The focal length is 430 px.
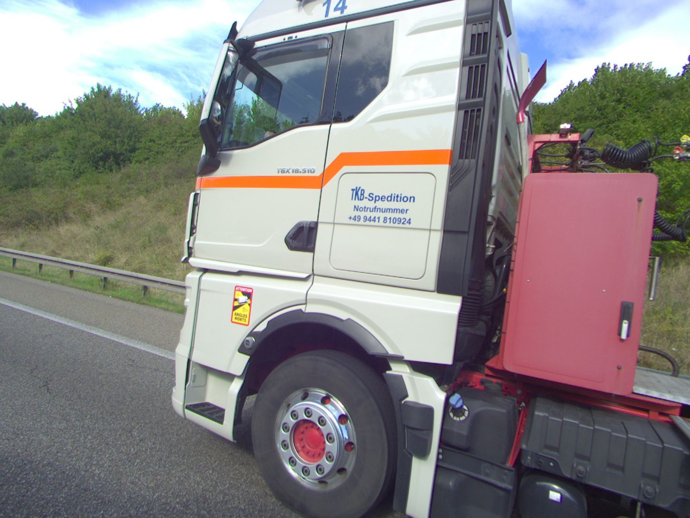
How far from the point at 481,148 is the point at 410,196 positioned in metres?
0.43

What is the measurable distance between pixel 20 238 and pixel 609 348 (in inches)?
1120

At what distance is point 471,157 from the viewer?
226cm

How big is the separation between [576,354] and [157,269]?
17204mm

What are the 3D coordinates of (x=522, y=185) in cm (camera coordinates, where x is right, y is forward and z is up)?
(103, 256, 41)

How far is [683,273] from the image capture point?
215 cm

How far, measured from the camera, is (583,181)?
230 centimetres

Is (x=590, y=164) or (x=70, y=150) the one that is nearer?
(x=590, y=164)

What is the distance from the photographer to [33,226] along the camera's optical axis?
22948 mm

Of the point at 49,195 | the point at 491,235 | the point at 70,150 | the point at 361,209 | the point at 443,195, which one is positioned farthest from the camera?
the point at 70,150

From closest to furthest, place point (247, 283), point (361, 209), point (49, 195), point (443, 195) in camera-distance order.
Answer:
point (443, 195) → point (361, 209) → point (247, 283) → point (49, 195)

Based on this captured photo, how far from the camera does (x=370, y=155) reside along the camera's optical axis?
252 cm

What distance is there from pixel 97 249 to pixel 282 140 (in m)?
20.6

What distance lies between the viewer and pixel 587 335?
223 cm

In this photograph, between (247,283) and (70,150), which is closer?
(247,283)

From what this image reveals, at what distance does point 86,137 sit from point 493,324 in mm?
39435

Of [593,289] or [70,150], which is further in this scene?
[70,150]

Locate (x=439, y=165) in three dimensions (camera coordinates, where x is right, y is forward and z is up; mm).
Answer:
(504, 2337, 481)

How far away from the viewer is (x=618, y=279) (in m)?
2.19

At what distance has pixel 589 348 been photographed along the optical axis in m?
2.22

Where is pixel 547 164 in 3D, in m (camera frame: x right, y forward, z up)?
(1.28, 2.81, 0.58)

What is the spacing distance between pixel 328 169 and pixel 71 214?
88.0 ft

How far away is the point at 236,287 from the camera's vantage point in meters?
2.91
